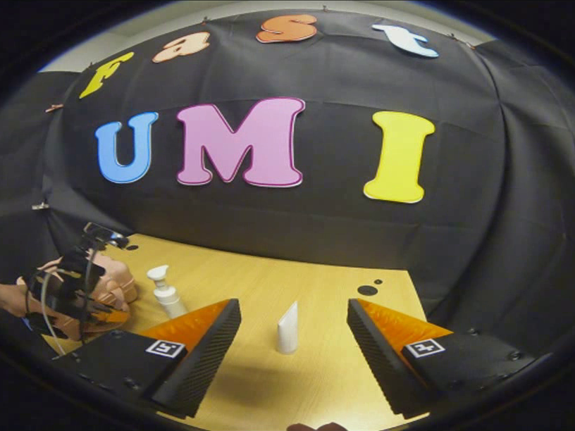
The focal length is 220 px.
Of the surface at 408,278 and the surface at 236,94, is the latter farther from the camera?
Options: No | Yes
No
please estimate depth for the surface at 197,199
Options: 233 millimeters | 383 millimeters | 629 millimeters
629 millimeters
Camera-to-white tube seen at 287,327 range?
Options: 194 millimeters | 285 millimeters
285 millimeters
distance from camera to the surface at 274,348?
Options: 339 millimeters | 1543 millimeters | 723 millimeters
339 millimeters
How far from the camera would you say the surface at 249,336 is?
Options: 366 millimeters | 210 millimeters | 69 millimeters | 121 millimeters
366 millimeters
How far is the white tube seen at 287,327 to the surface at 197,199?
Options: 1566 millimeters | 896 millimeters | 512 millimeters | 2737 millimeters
512 millimeters
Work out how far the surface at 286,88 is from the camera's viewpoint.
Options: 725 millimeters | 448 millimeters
448 millimeters
